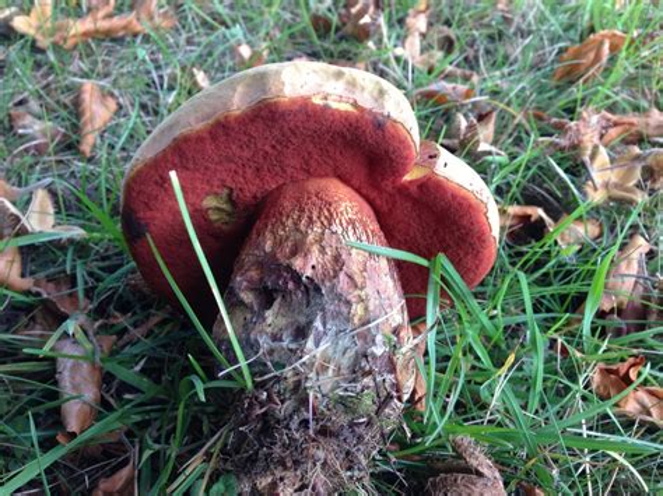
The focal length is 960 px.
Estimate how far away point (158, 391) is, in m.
0.384
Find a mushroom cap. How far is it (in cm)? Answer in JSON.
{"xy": [298, 148], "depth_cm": 35.7}
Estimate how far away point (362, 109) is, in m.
0.335
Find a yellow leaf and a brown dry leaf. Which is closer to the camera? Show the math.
Yellow leaf: at (93, 115), depth ≈ 49.1 cm
Brown dry leaf: at (80, 383), depth ≈ 38.6 cm
Compare the depths: 38.6 < 49.1
Answer: brown dry leaf
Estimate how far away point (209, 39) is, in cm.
53.4
